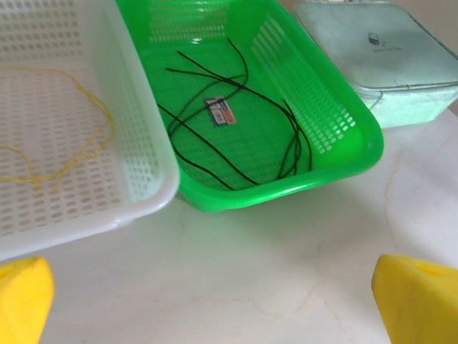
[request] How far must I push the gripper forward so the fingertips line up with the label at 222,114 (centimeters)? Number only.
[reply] 38.1
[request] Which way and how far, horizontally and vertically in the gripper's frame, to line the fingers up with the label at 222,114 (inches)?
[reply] 0.7 to the right / 3.1 down
